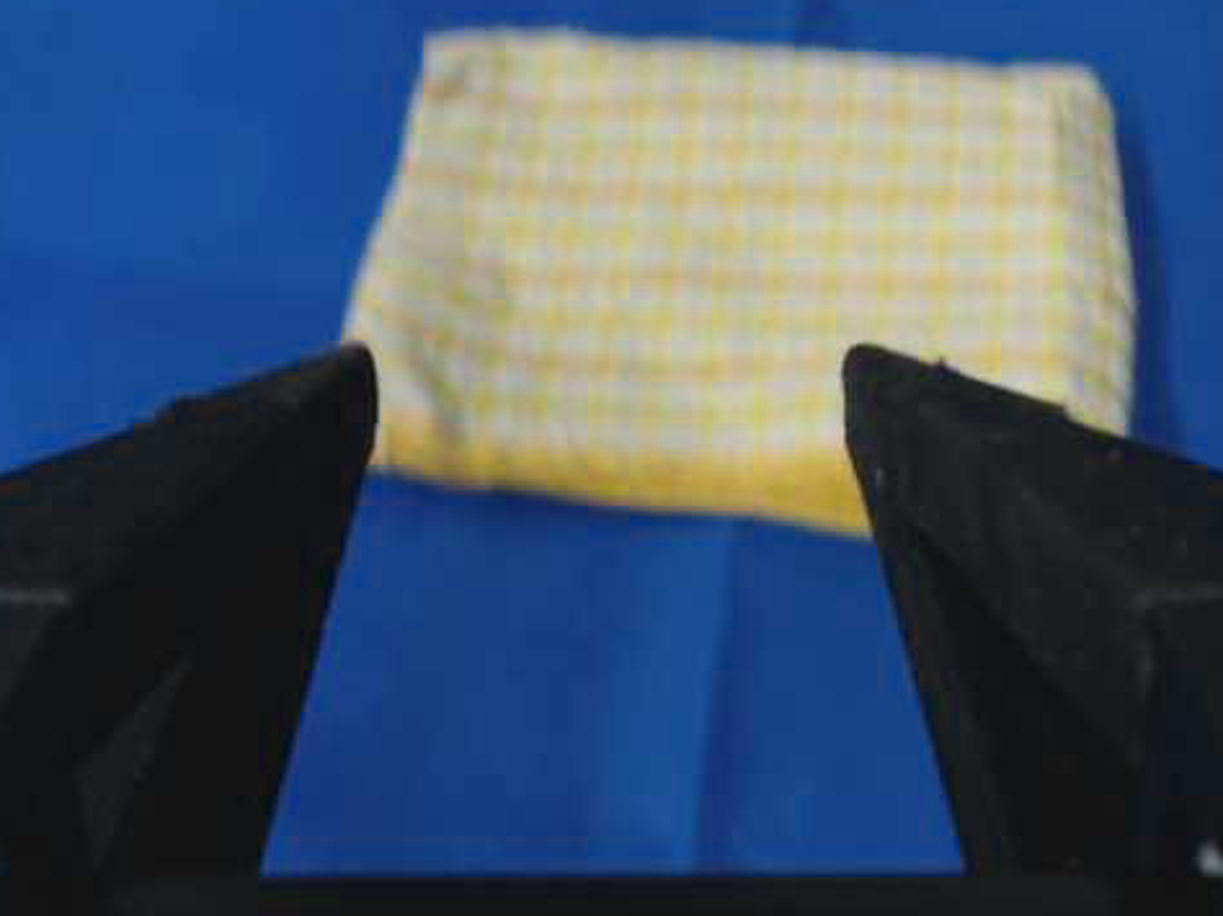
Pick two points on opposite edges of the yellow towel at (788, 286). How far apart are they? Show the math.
Physical size: about 18.2 cm
Endpoints: (364, 258), (1131, 310)
Apparent size = sqrt((1131 - 364)^2 + (310 - 258)^2) = 769 px
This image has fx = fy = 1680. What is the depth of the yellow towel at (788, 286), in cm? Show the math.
Distance = focal length * physical size / apparent size = 1680 * 18.2 / 769 = 39.8 cm
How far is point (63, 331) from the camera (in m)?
0.420
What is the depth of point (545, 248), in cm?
41.1
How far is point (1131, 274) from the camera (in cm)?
40.1
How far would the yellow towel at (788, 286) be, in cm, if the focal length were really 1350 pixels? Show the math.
Distance = focal length * physical size / apparent size = 1350 * 18.2 / 769 = 32.0 cm
